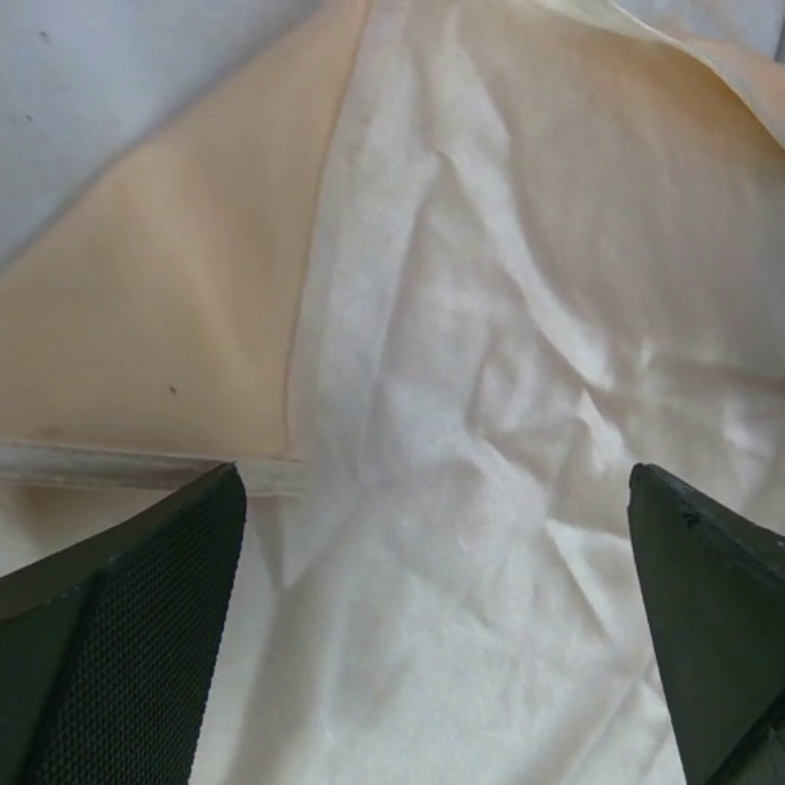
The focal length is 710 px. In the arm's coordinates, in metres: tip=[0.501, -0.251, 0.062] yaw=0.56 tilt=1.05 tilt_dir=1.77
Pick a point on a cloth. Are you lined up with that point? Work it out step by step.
Cloth: pixel (625, 211)
Going straight down, the gripper lands at: (358, 477)
Gap right in the picture ~ 0.094 m
Gap up in the picture ~ 0.085 m
Picture right, in the arm's axes = (cos(yaw), sin(yaw)) = (cos(0.56), sin(0.56)) = (0.847, 0.531)
Picture up, in the arm's axes = (-sin(yaw), cos(yaw)) = (-0.531, 0.847)
Move = gap right * picture right + gap up * picture up = 0.094 * (0.847, 0.531) + 0.085 * (-0.531, 0.847) = (0.034, 0.122) m
Goal = tip + move = (0.501, -0.251) + (0.034, 0.122) = (0.535, -0.129) m
Distance to move = sqrt(0.034**2 + 0.122**2) = 0.127 m
Lined up (within 0.02 m)? 0.127 >= 0.02, so no
